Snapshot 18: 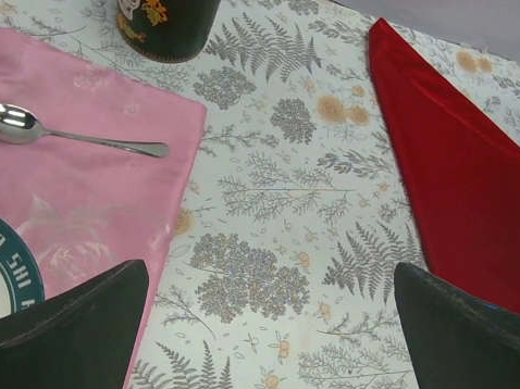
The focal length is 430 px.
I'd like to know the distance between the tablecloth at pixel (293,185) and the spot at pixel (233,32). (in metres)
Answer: 0.21 m
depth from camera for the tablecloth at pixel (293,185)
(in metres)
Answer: 0.49 m
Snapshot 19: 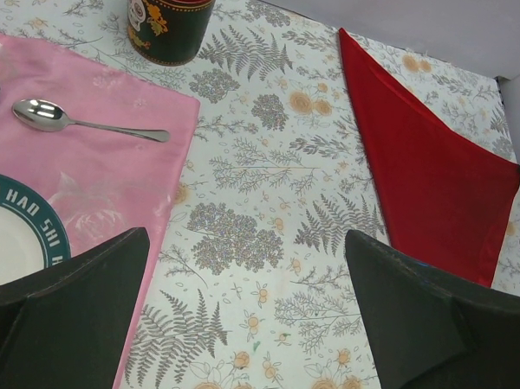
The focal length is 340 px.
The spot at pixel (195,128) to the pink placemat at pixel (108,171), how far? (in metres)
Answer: 0.12 m
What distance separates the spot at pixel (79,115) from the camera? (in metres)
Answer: 0.39 m
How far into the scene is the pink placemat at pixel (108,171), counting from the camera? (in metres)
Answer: 0.39 m
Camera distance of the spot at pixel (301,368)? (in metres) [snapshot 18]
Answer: 0.42 m
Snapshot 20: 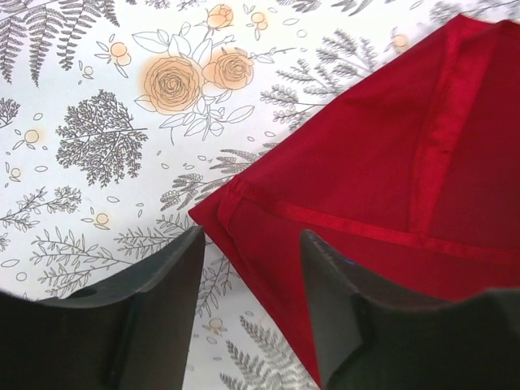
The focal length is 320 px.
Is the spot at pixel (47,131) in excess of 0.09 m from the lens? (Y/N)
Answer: Y
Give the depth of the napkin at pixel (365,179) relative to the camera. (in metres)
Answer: 0.21 m
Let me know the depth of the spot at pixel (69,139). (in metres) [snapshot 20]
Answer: 0.21 m
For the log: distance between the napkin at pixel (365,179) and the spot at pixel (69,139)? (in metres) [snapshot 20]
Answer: 0.20 m
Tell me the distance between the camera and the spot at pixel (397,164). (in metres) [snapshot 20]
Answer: 0.21 m
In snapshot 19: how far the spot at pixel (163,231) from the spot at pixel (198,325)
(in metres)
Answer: 0.12 m
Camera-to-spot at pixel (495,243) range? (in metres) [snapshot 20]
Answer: 0.21 m
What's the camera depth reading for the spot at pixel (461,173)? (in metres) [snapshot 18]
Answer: 0.59 m
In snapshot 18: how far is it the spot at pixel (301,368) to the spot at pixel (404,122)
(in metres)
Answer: 0.35 m
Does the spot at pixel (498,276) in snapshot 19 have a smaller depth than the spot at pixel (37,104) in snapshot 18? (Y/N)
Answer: N
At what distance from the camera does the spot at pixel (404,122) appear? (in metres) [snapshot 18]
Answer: 0.58 m
